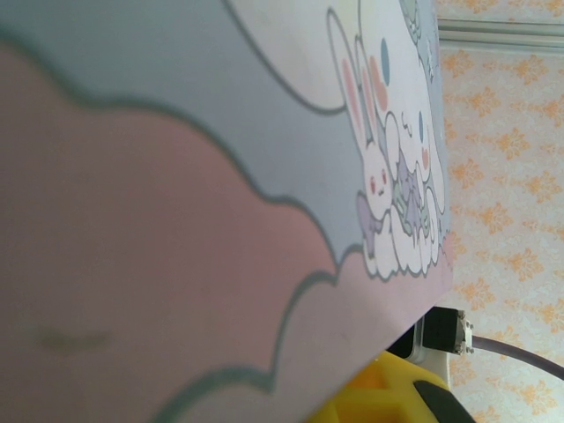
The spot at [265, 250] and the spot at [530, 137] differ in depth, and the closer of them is the spot at [265, 250].
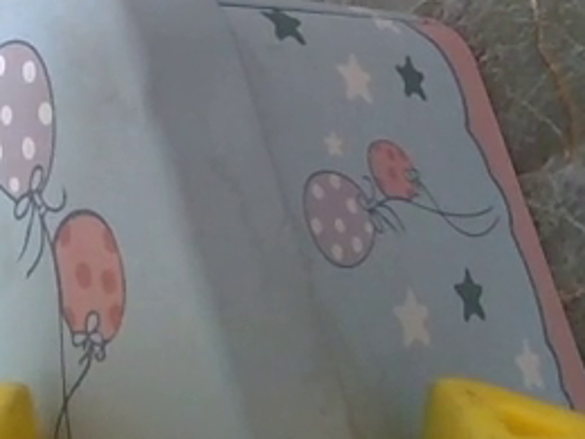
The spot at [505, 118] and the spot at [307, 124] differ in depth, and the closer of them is the spot at [307, 124].
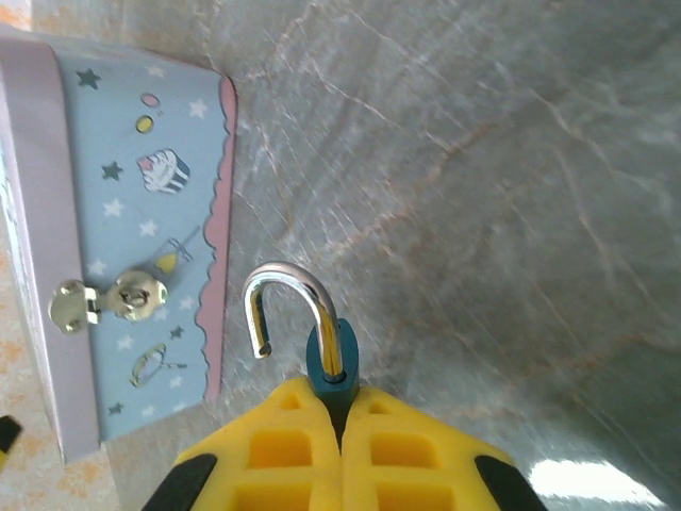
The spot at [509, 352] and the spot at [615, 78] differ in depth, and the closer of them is the spot at [615, 78].
